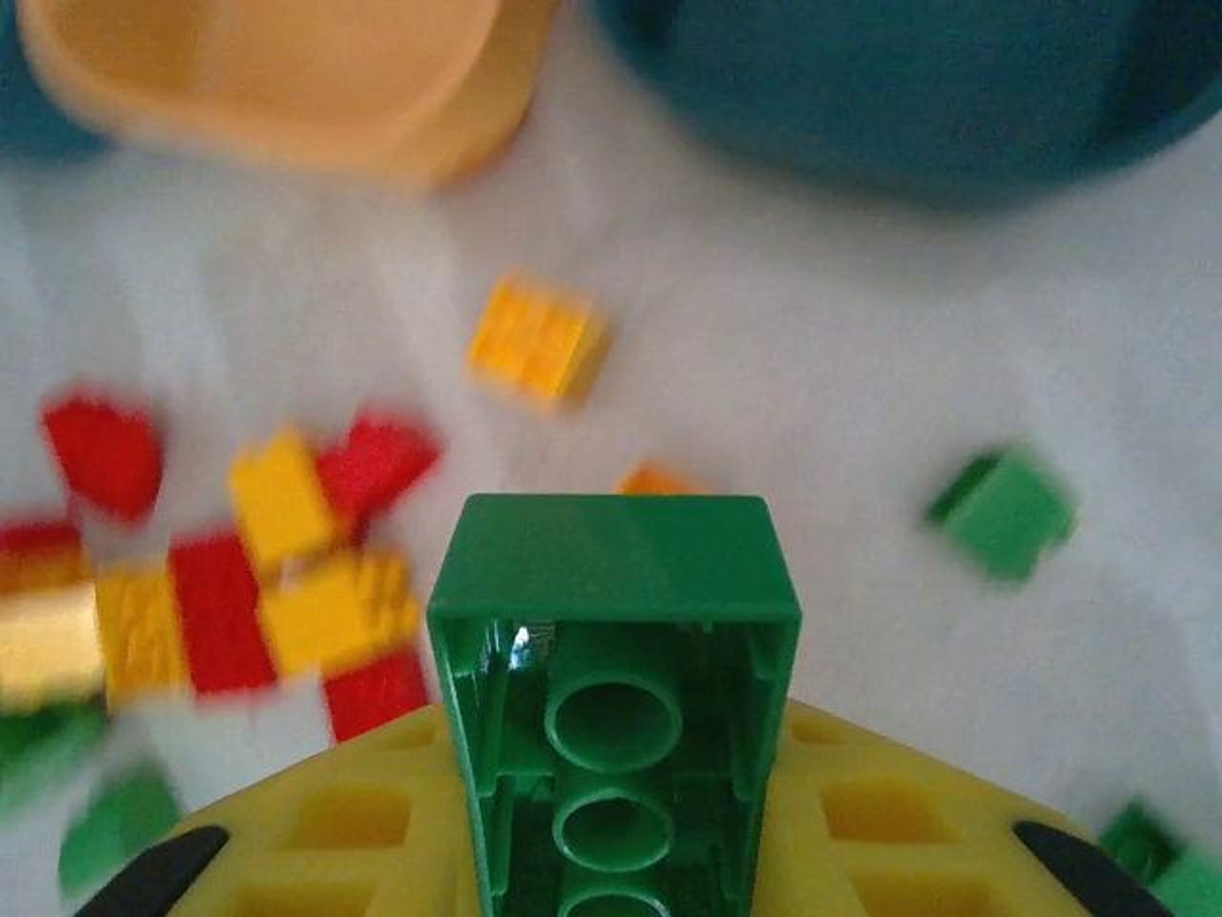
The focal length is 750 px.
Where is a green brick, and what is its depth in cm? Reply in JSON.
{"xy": [655, 696], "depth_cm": 6.5}
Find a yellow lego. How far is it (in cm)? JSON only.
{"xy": [541, 342], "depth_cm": 22.4}
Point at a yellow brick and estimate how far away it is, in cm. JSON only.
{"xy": [138, 610], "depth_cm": 27.8}
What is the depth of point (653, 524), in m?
0.070
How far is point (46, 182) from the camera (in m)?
0.311
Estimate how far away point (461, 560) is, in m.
0.066
